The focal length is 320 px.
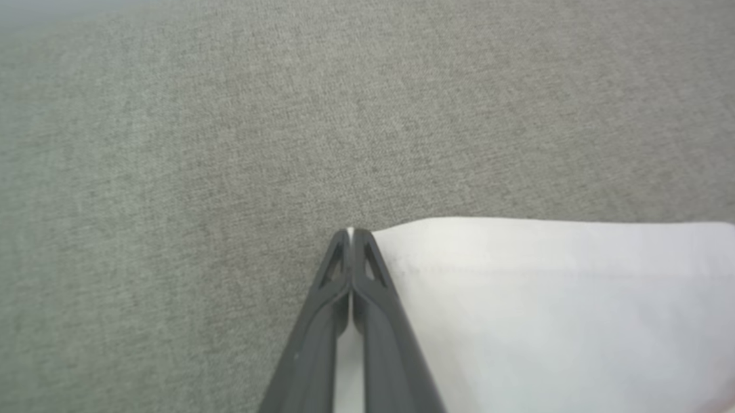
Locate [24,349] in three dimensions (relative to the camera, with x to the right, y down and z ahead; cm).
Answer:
(-9.6, 4.0, 7.8)

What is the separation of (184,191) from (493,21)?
0.422ft

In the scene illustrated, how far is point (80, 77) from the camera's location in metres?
0.108

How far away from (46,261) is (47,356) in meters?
0.027

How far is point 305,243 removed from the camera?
0.091m

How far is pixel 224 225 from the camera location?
0.300ft

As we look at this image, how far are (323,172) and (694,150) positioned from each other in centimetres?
12.6

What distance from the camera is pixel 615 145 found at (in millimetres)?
108

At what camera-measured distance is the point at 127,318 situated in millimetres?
83

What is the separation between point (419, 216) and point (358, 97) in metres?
0.046

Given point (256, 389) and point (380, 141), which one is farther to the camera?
point (380, 141)

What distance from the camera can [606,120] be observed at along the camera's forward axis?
11.1 centimetres

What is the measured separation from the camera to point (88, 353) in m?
0.080

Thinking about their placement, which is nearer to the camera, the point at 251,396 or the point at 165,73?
the point at 251,396

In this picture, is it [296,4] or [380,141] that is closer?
[380,141]

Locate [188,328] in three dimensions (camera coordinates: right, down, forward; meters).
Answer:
(-0.049, 0.033, 0.083)

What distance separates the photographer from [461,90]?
0.366ft
